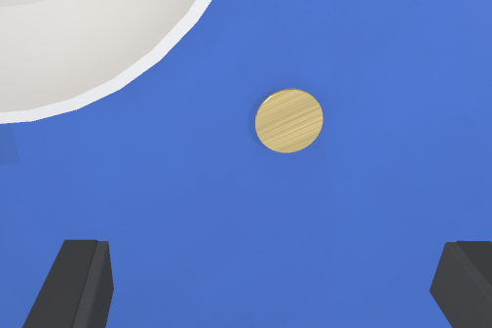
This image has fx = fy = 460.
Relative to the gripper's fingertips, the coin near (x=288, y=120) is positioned eighteen millimetres to the right, two millimetres up and eighty-one millimetres forward.
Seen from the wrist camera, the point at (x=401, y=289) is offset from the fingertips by eighty millimetres to the right.
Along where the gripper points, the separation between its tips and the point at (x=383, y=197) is eighty-two millimetres.
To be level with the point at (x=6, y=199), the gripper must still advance eighty-three millimetres.
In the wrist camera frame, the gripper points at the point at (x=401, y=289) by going down.
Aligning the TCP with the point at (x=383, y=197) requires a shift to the right.
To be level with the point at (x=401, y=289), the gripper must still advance seventy-nine millimetres.
